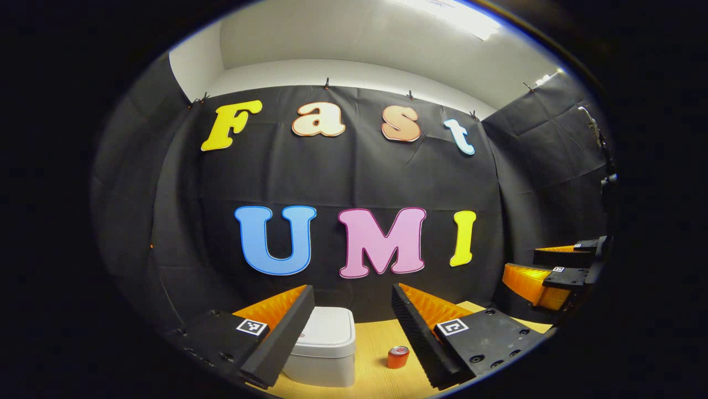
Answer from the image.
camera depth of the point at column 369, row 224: 0.66m.
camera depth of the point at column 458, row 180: 0.73m.
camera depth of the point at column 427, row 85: 1.06m.
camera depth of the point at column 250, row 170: 0.62m.
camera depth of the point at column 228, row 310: 0.55m.
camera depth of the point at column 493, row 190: 0.75m.
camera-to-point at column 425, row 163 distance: 0.71m.
